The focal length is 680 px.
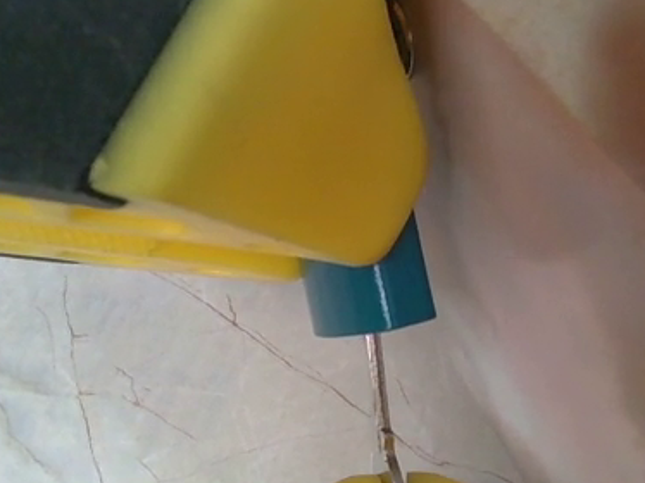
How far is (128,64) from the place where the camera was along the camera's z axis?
0.152 ft

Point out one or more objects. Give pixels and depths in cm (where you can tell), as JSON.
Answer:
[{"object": "pale marbled table", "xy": [47, 413], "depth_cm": 16.4}, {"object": "padlock", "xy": [375, 297], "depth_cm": 7.7}, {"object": "key", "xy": [381, 399]}]

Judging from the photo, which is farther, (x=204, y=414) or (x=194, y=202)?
(x=204, y=414)

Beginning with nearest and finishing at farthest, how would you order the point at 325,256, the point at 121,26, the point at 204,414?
1. the point at 121,26
2. the point at 325,256
3. the point at 204,414

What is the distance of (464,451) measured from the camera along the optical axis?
152 millimetres

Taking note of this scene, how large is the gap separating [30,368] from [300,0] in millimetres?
144

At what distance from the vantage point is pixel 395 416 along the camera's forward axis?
0.513 ft

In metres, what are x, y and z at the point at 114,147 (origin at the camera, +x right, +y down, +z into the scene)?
(-0.013, -0.006, 0.046)

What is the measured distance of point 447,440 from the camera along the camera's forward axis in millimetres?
153

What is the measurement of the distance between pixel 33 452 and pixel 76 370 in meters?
0.021

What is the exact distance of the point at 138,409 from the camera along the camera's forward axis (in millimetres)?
163

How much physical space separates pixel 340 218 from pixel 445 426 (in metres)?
0.104

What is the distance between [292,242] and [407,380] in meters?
0.107

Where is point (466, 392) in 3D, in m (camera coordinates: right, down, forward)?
(0.034, 0.036, 0.157)

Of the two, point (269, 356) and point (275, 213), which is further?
point (269, 356)

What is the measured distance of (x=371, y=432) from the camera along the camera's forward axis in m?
0.155

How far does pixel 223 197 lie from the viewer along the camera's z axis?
5.1 centimetres

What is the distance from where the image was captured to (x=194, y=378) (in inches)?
6.47
